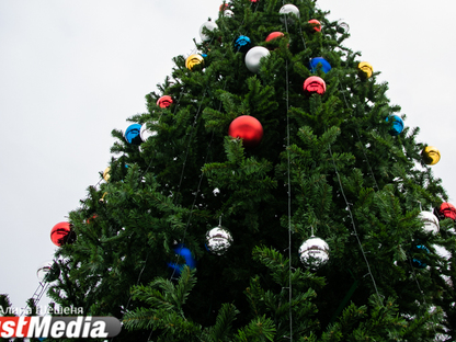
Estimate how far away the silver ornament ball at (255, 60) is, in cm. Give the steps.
Edge pixels: (264, 47), (248, 69)
Real span: about 30.4 cm
Apparent span = sqrt((264 - 248)^2 + (69 - 47)^2) = 27 px
Focal length: about 310 px
Depth = focal length * real span / apparent span = 310 * 30.4 / 27 = 349.0 cm
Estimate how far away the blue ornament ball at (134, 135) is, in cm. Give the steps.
Edge pixels: (134, 123), (134, 144)
Real span: about 23.0 cm
Apparent span = 144 - 123 = 21 px
Depth = focal length * real span / apparent span = 310 * 23.0 / 21 = 339.5 cm
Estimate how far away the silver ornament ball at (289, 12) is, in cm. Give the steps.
Edge pixels: (279, 13), (299, 13)
Real span: about 30.8 cm
Apparent span = 299 - 279 = 20 px
Depth = focal length * real span / apparent span = 310 * 30.8 / 20 = 477.4 cm
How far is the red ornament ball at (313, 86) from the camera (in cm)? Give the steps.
Edge pixels: (302, 85), (326, 85)
Real span: about 21.9 cm
Apparent span = 326 - 302 = 24 px
Depth = focal length * real span / apparent span = 310 * 21.9 / 24 = 282.9 cm
